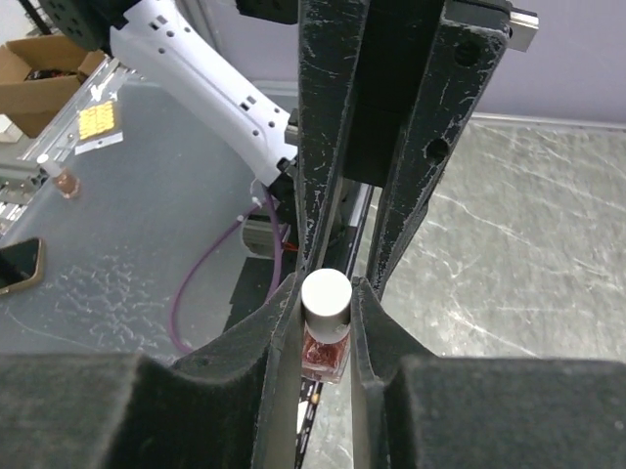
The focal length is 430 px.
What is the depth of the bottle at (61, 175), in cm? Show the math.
True span ≈ 6.9 cm
Edge pixels: (46, 155), (76, 195)
Apparent span = √((76 − 46)² + (195 − 155)²) = 50 px
Distance = focal length × true span / apparent span = 430 × 6.9 / 50 = 59.3 cm
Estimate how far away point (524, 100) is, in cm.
64.6
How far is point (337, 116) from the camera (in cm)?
14.6
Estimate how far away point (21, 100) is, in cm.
125.1
